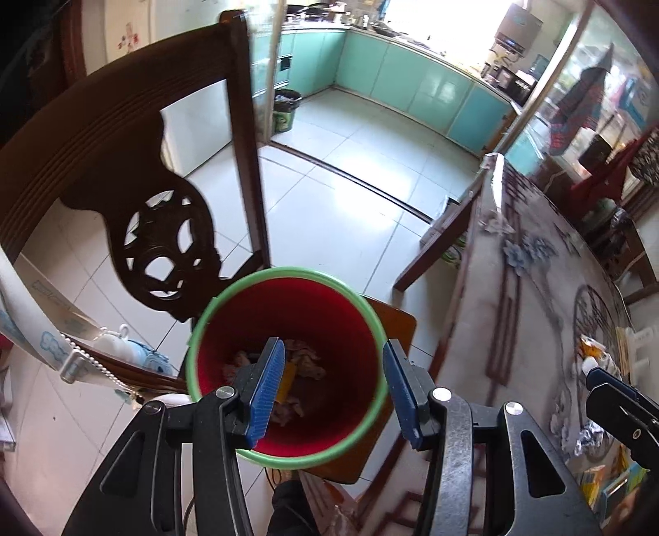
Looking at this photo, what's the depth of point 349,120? 180.9 centimetres
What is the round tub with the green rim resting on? It is resting on the seat of a wooden chair.
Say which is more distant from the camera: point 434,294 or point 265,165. Point 265,165
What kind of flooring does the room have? Shiny white tiles
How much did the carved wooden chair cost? The photo can't show what the chair cost.
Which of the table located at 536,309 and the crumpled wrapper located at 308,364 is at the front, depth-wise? The table
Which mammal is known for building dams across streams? The beaver
